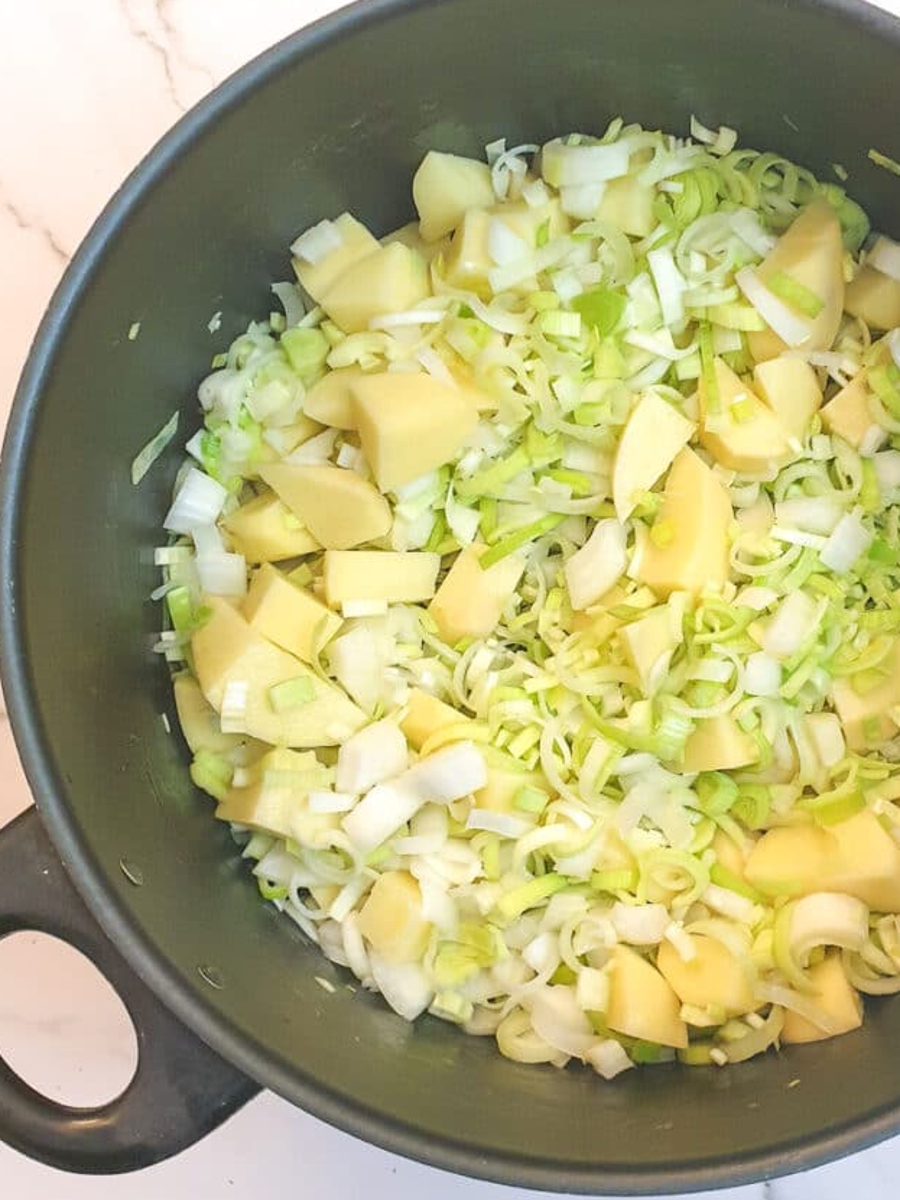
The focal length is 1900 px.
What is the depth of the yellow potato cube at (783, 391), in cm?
48.7
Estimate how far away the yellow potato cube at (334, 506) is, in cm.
48.1
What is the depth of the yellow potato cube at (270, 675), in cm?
47.2
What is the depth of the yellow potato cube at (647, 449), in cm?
48.3
